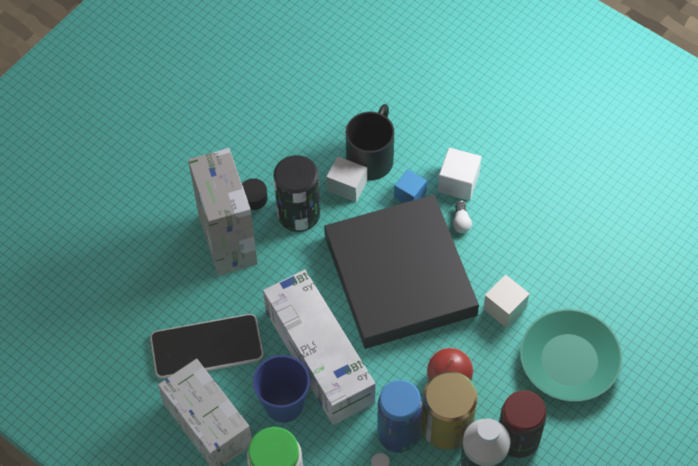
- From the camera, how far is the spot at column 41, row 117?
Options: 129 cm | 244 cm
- 244 cm
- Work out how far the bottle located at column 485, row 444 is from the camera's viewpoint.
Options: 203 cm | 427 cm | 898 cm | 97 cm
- 203 cm
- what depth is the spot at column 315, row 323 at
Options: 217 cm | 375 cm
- 217 cm
